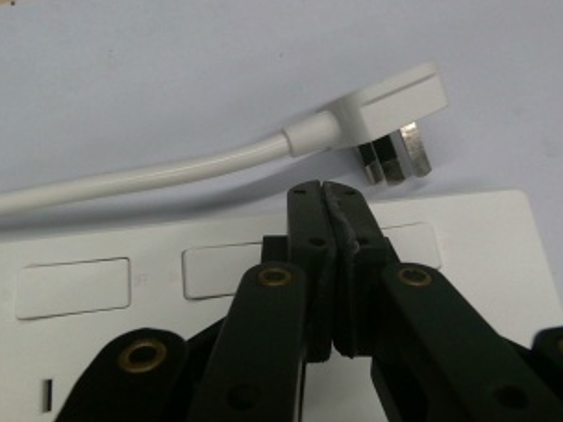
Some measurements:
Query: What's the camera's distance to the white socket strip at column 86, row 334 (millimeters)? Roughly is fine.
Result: 107mm
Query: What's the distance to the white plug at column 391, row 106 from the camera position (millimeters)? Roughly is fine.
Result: 121mm
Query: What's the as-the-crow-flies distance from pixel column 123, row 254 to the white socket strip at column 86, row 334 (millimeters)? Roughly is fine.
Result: 23mm
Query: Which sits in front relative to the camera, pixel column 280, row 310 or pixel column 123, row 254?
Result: Pixel column 280, row 310
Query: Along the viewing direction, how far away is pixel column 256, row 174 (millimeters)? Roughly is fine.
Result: 148mm
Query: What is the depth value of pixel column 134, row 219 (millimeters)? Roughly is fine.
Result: 142mm
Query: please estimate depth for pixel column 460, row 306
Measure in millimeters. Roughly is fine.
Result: 65mm
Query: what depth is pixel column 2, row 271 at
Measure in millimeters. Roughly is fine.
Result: 111mm
